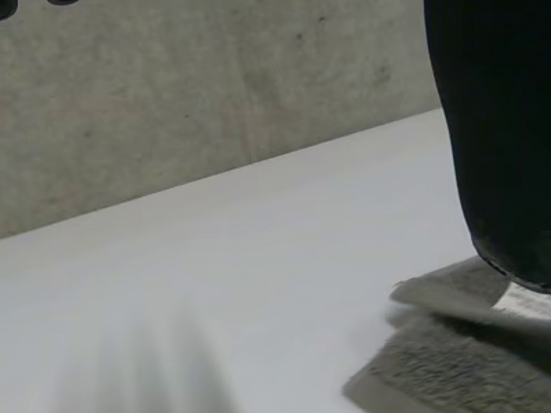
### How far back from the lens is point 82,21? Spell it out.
sixty-three centimetres

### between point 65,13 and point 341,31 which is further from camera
point 341,31

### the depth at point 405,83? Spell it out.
eighty centimetres

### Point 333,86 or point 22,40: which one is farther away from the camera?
point 333,86

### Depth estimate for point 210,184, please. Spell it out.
seventy centimetres

